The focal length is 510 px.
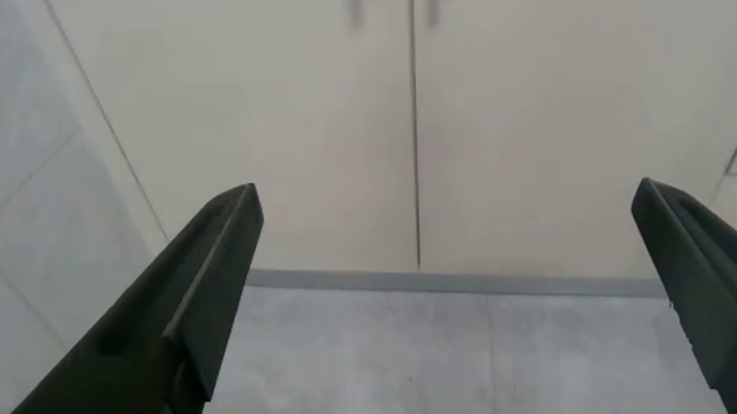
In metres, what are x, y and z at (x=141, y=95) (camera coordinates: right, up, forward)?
(-0.273, 0.135, 0.629)

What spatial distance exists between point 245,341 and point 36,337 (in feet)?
0.986

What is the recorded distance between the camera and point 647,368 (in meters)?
0.739

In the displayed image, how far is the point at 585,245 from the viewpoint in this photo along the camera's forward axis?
720 millimetres

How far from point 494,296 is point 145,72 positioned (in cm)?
62.9

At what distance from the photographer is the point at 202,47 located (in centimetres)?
57.9

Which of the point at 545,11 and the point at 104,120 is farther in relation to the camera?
the point at 104,120

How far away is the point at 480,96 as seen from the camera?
0.581 m

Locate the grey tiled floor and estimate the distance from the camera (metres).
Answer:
[446, 385], 0.745 metres

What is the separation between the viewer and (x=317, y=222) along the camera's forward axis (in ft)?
2.422

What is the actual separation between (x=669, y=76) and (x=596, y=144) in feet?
0.365

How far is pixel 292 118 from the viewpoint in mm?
628

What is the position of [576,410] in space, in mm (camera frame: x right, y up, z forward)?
(301, -296, 695)

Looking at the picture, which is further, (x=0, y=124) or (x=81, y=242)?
(x=81, y=242)

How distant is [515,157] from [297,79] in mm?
286

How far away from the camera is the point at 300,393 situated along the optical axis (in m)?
0.755

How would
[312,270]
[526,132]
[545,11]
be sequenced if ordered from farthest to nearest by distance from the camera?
[312,270] → [526,132] → [545,11]

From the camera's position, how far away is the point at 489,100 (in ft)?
1.911
